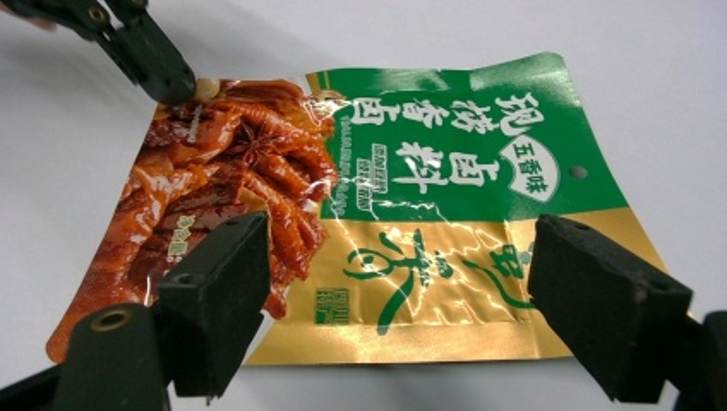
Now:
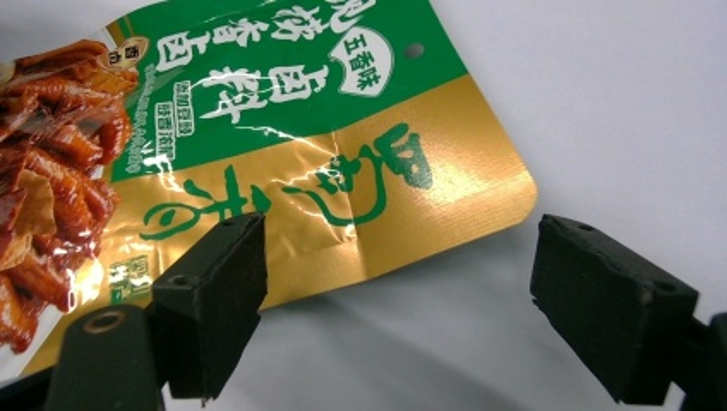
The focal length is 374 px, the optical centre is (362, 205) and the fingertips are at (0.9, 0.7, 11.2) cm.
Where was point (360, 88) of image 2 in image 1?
[529, 191]
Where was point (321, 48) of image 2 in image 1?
[492, 145]
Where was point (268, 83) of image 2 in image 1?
[448, 164]
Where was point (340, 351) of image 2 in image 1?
out of view
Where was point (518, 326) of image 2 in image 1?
out of view
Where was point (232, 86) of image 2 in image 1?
[419, 160]
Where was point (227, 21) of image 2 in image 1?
[412, 98]
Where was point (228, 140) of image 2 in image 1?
[416, 206]
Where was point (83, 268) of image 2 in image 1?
[293, 285]
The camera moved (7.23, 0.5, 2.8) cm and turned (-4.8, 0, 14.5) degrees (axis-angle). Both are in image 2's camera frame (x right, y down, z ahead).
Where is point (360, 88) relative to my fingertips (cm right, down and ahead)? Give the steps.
Same point in image 1: (529, 191)
Lens distortion: small
With the camera's turn undone = (529, 191) rotated by (4.8, 0, -14.5) degrees = (518, 118)
Parallax in x = 518 - 360 = 158 px
Pixels from centre = 518 - 362 = 156 px
Depth = (focal length × move right - pixels from centre × move ahead) / parallax = (374 × 7.23 - 156 × 2.8) / 158 = (2704.02 - 436.8) / 158 = 2267.22 / 158 = 14.3 cm
Right of the camera = (x - centre x) × depth / focal length = (360 - 362) × 14.3 / 374 = -0.1 cm
Down from the camera = (y - centre y) × depth / focal length = (88 - 205) × 14.3 / 374 = -4.5 cm
From the fingertips = (right, down, depth) - fingertips = (-0.1, -4.5, 14.3) - (0.9, 0.7, 11.2) = (-1.0, -5.2, 3.1) cm
Between the fingers? no
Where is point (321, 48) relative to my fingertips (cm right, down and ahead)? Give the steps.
Same point in image 1: (492, 145)
Lens distortion: small
With the camera's turn undone = (492, 145) rotated by (4.8, 0, -14.5) degrees = (471, 81)
Parallax in x = 471 - 321 = 150 px
Pixels from centre = 471 - 362 = 109 px
Depth = (focal length × move right - pixels from centre × move ahead) / parallax = (374 × 7.23 - 109 × 2.8) / 150 = (2704.02 - 305.2) / 150 = 2398.82 / 150 = 16.0 cm
Right of the camera = (x - centre x) × depth / focal length = (321 - 362) × 16.0 / 374 = -1.8 cm
Down from the camera = (y - centre y) × depth / focal length = (48 - 205) × 16.0 / 374 = -6.7 cm
From the fingertips = (right, down, depth) - fingertips = (-1.8, -6.7, 16.0) - (0.9, 0.7, 11.2) = (-2.7, -7.4, 4.8) cm
Between the fingers? no
